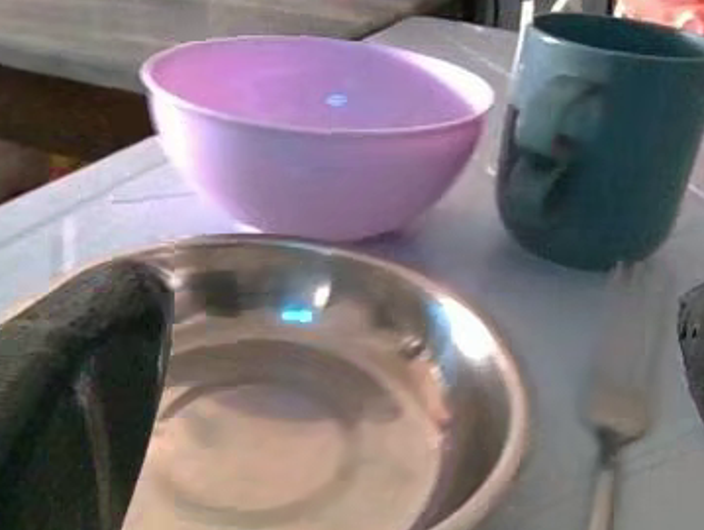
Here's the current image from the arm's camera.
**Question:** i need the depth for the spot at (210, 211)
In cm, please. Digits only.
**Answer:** 35.5

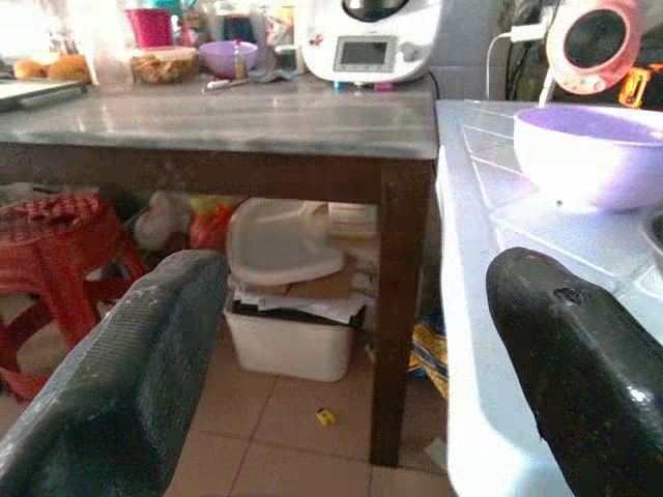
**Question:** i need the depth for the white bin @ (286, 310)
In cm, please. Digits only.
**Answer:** 99.8

